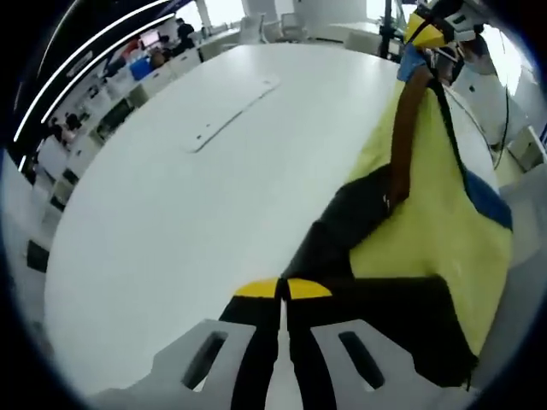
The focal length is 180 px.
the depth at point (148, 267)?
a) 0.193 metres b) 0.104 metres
a

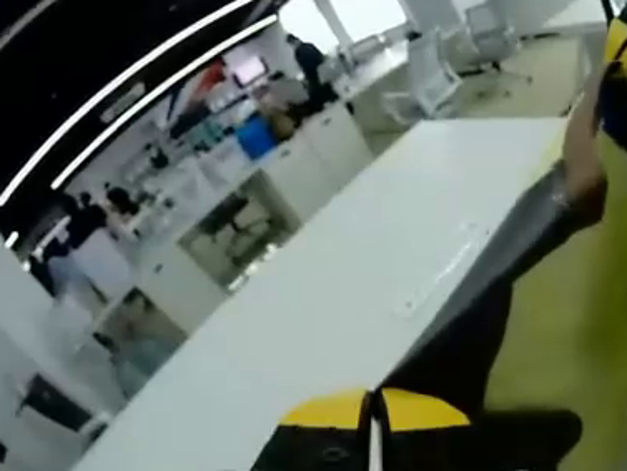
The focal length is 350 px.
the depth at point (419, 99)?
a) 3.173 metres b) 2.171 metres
b

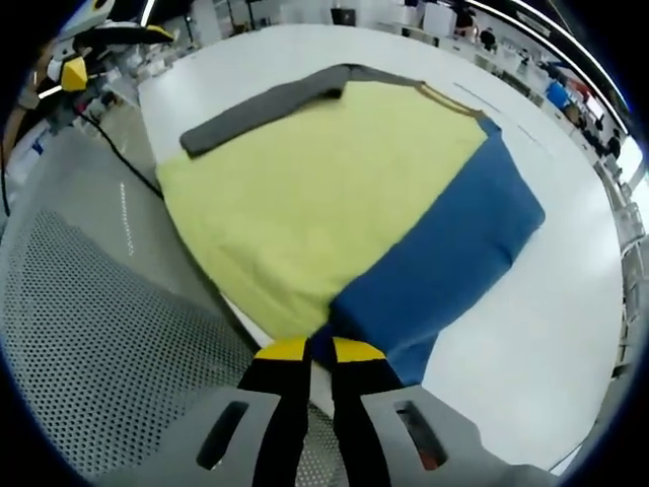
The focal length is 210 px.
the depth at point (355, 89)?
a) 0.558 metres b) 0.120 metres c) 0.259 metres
c

